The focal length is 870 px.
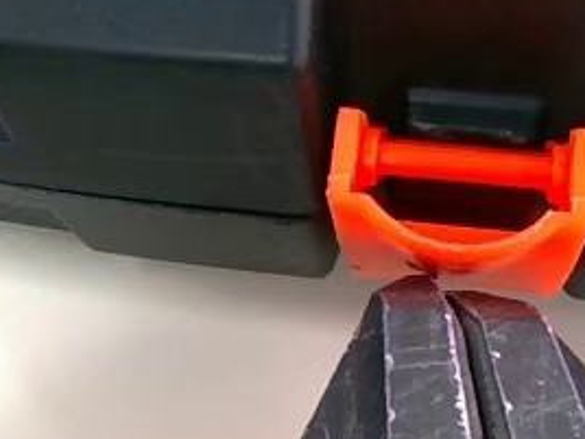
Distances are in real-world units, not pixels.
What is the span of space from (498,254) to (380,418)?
0.023 meters

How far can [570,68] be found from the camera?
82 mm

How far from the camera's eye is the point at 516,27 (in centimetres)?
8.0

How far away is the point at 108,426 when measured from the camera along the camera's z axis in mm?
130

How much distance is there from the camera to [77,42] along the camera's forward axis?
0.081 m

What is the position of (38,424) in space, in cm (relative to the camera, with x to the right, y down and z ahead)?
(-3.7, 3.1, 13.2)

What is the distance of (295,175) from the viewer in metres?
0.093

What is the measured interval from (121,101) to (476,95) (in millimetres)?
34

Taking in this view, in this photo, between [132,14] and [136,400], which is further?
[136,400]

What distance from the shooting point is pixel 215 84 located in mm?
82

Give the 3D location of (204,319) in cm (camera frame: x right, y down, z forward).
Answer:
(-1.3, 1.5, 13.3)

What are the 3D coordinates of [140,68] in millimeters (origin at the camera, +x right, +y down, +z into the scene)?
(-13, -14, 81)

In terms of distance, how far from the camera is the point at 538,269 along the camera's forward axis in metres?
0.084

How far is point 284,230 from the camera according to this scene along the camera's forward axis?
10.5 centimetres

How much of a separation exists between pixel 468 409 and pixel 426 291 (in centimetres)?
1.7

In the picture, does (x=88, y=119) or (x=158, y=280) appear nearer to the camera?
(x=88, y=119)

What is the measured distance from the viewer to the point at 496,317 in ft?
0.253

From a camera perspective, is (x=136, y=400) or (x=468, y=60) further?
(x=136, y=400)

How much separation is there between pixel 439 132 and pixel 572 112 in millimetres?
14
